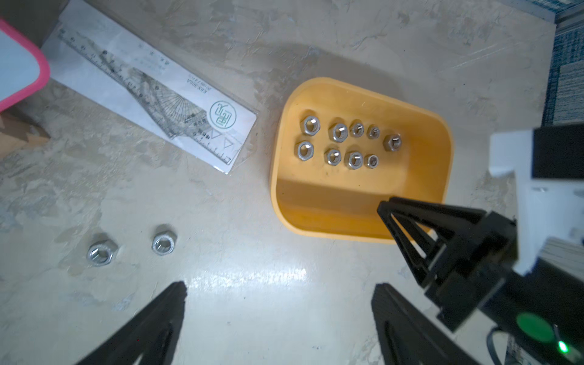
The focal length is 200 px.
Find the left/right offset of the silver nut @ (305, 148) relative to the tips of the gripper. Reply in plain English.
Compared with the fingertips, the silver nut @ (305, 148) sits off to the side by 0.030 m right.
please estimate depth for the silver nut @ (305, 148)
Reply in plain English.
From where the picture was taken, the silver nut @ (305, 148) is about 0.284 m away.
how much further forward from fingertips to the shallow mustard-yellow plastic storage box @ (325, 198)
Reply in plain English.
Ignoring sideways offset, the shallow mustard-yellow plastic storage box @ (325, 198) is ahead of the fingertips along the gripper's pointing direction by 0.191 m.
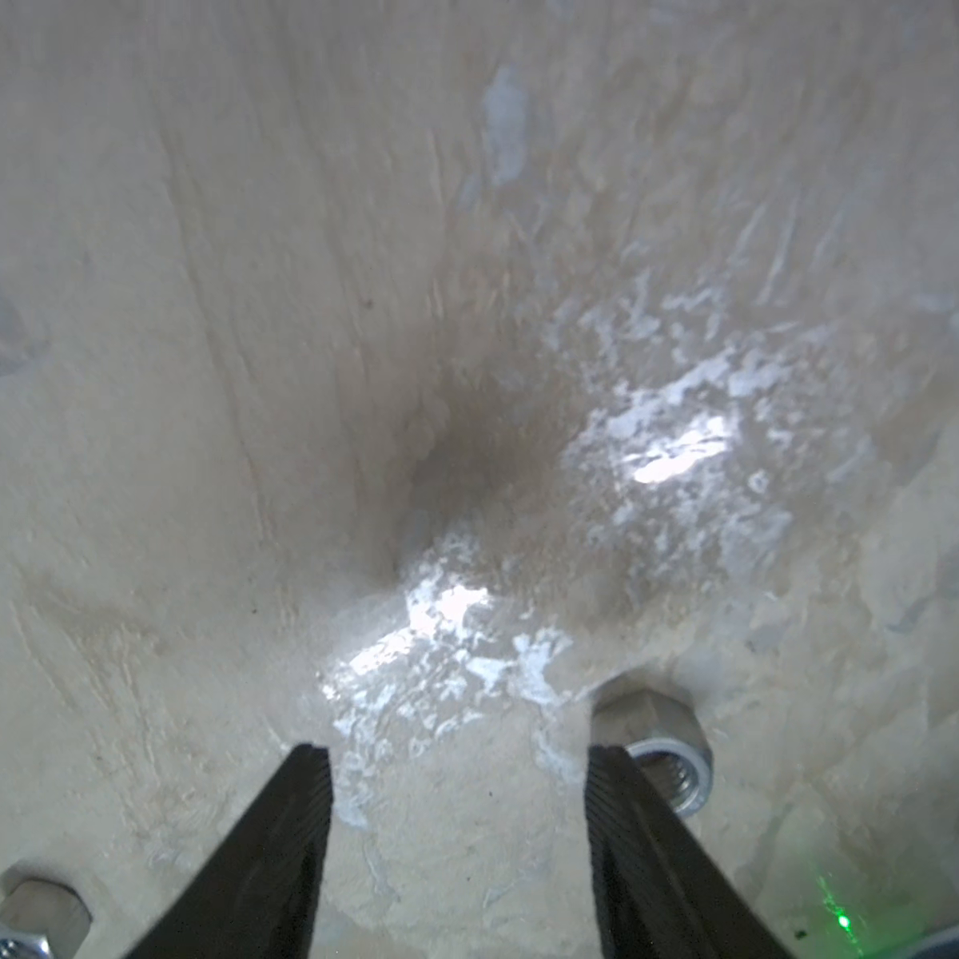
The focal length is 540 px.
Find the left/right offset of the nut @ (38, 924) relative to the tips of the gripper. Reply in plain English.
Compared with the fingertips, the nut @ (38, 924) sits off to the side by 0.120 m left.
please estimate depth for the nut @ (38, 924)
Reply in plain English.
From where the picture was taken, the nut @ (38, 924) is about 0.152 m away.
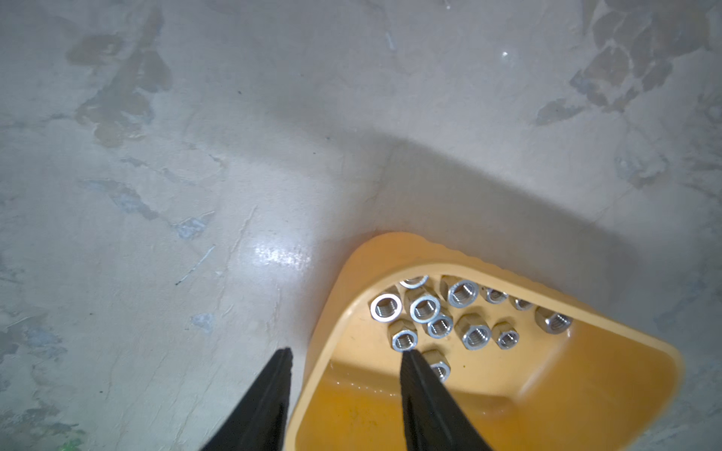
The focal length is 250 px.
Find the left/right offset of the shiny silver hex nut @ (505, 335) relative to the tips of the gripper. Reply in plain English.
Compared with the fingertips, the shiny silver hex nut @ (505, 335) sits off to the side by 0.131 m right.
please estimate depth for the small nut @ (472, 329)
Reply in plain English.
From where the picture was taken, the small nut @ (472, 329) is about 0.195 m away.
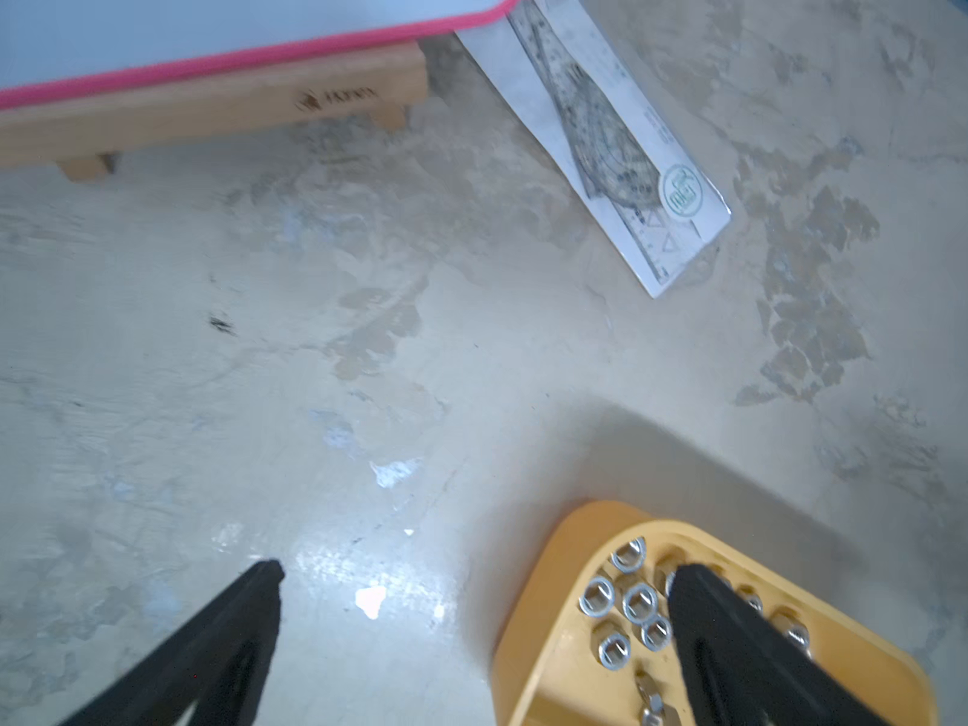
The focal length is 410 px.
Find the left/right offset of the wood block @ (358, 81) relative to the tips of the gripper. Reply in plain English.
Compared with the fingertips, the wood block @ (358, 81) sits off to the side by 0.055 m left.
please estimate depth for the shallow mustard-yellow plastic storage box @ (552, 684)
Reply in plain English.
From where the picture was taken, the shallow mustard-yellow plastic storage box @ (552, 684) is about 0.250 m away.
